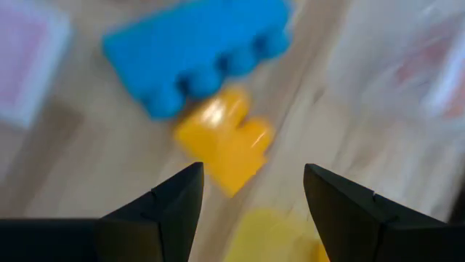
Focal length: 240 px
* **horizontal and vertical end effector correction for the larger blue brick at x=195, y=45:** left 35 millimeters; up 55 millimeters
* **the yellow brick at x=226, y=143 lateral side vs the fingertips:** left
* **end effector to the yellow brick at x=226, y=143 axial:** 58 millimeters
